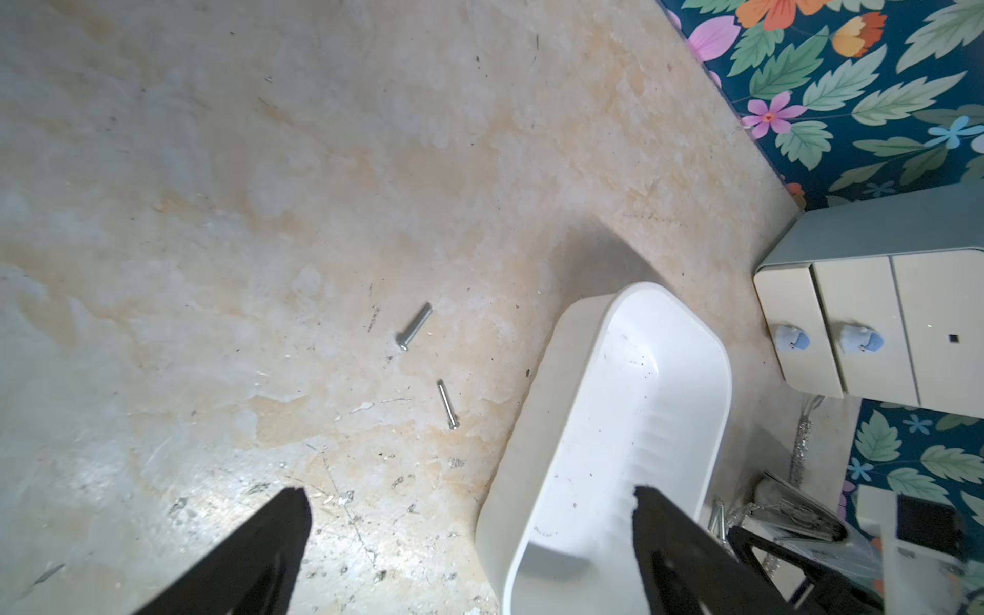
| side shift to align with the screw at (x=408, y=334) (cm) | left by 4.9 |
| remaining end effector advance to the screw at (x=408, y=334) (cm) | 13.9 |
